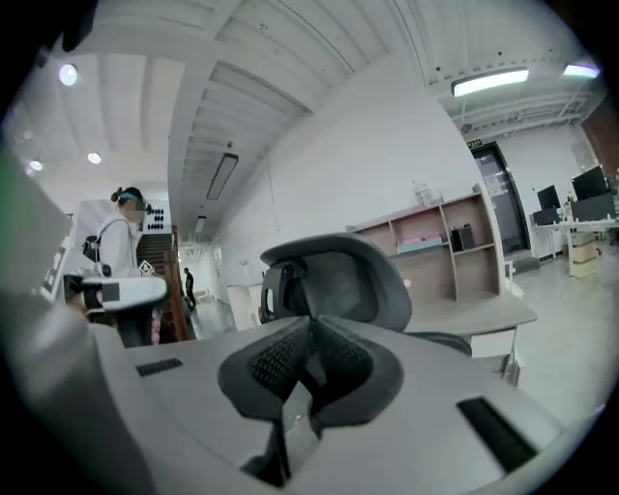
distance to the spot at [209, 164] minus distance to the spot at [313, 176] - 0.45 metres
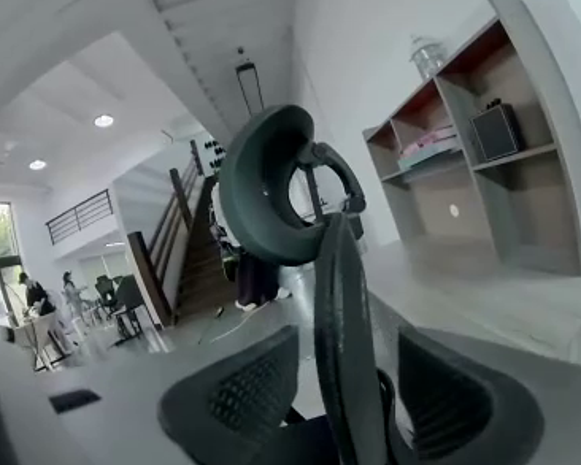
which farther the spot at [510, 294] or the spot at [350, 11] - the spot at [350, 11]
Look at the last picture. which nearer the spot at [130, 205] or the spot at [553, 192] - the spot at [553, 192]
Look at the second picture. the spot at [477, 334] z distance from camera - 0.34 metres
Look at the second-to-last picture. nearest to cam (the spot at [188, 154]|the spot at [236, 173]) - the spot at [188, 154]
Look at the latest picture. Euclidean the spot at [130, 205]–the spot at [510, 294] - 3.93 metres
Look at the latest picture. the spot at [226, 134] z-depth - 3.69 metres
